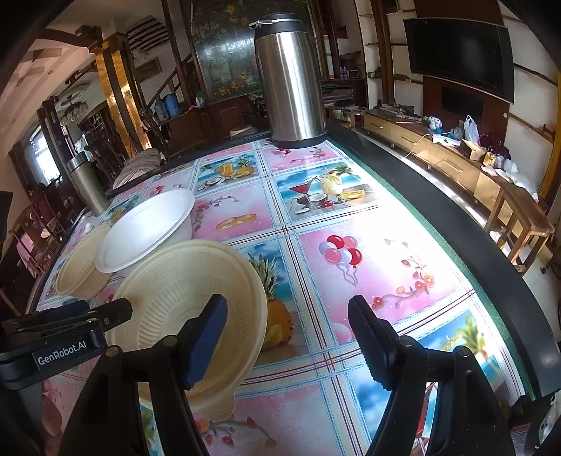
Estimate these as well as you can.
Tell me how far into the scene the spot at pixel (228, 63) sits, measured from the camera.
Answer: 2.232 m
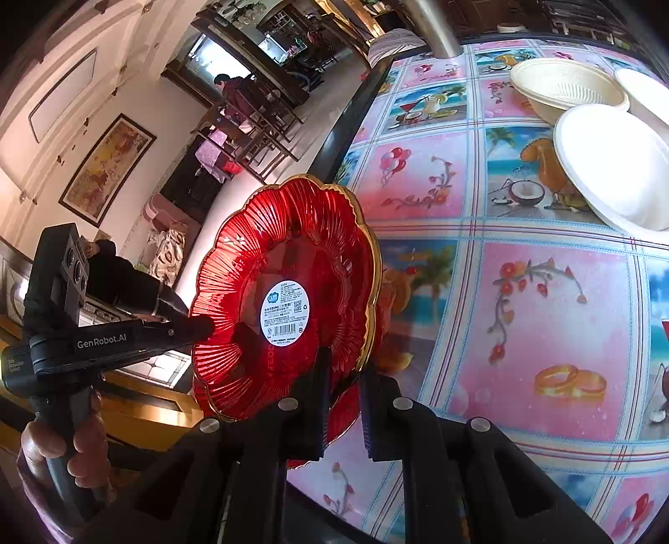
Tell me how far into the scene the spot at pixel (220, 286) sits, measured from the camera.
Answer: 0.194 m
